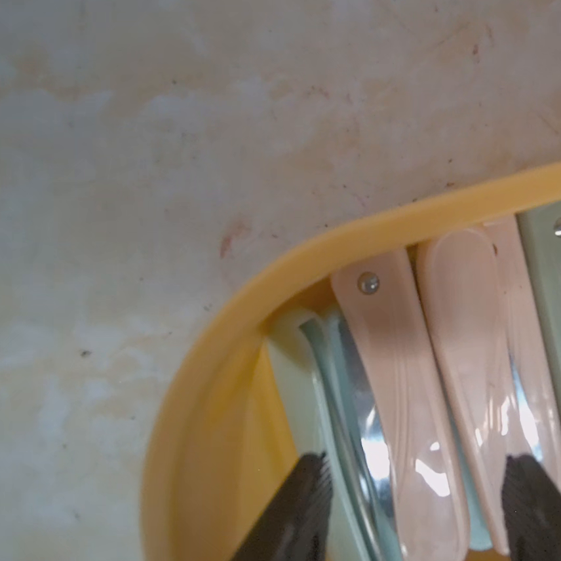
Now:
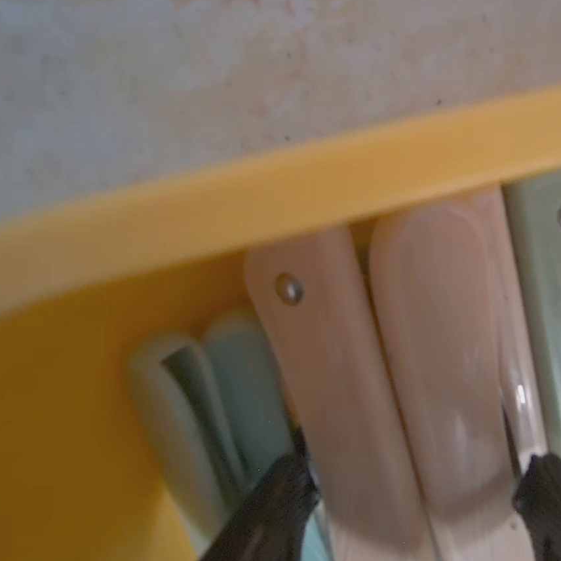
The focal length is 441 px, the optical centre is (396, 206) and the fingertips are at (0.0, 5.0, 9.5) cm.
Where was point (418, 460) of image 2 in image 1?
[451, 404]
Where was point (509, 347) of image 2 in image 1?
[521, 322]
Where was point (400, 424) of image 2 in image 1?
[438, 377]
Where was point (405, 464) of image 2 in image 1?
[442, 408]
